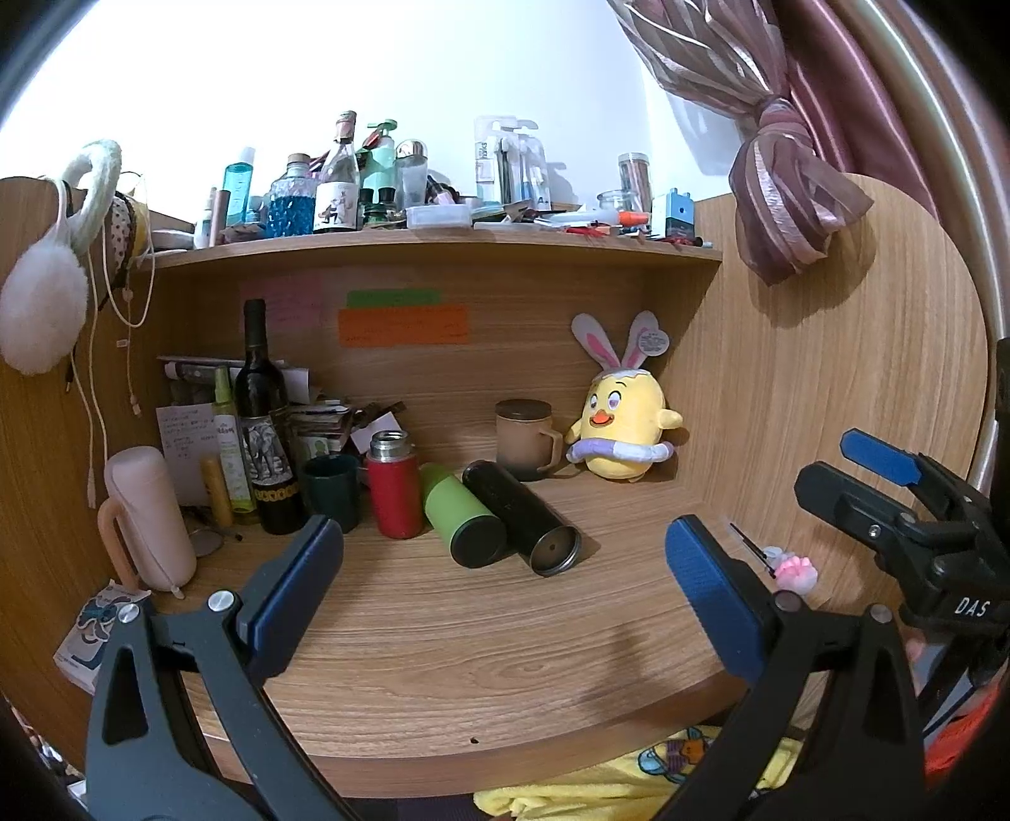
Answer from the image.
Operator: If the gripper picked up the wine bottle, would it bring it closer to the camera or farther from the camera to place it at the lidded brown mug?
Robot: farther
Operator: Given the black cylindrical cup near (521, 516), is the wine bottle left or right of it in the image?
Robot: left
Operator: The lidded brown mug is fixed in place; which horizontal direction should the wine bottle be shifted to reach it?
Robot: right
Operator: Assuming the camera doesn't move, which way should the dark green cup near (332, 484) be pushed sideways so it sits in the horizontal centre of the image?
Robot: right
Operator: one word, left or right: which side of the yellow plush chick is the dark green cup near (332, 484) on in the picture?
Robot: left
Operator: Is the red flask too wide relative to a 120 mm gripper opening? Reply YES or NO.
Robot: NO
